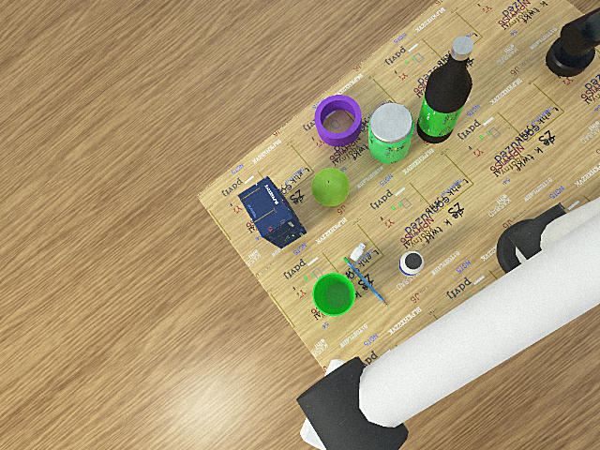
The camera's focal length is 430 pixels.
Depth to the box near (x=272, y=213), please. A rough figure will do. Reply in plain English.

772 mm from the camera.

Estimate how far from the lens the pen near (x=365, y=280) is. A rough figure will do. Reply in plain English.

Roughly 882 mm.

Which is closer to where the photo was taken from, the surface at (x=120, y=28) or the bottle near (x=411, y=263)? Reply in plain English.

It's the bottle near (x=411, y=263).

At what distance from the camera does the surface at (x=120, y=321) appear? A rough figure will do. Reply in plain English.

1809 mm or so.

